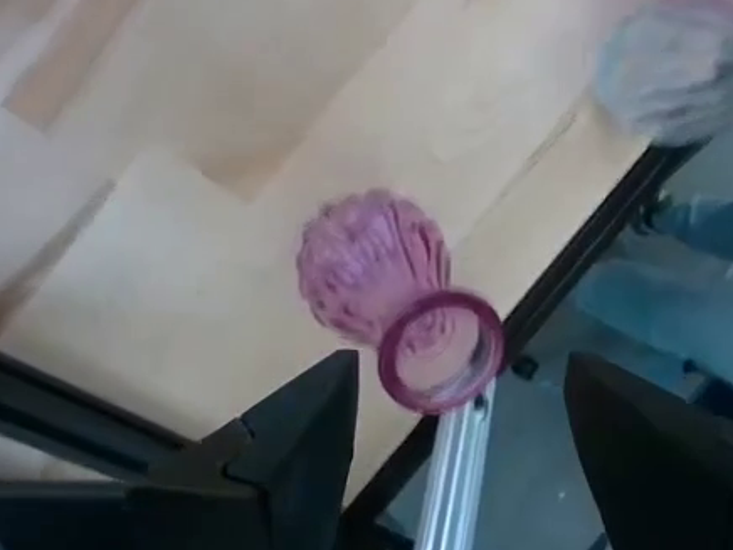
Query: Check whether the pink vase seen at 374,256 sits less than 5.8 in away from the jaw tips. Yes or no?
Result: Yes.
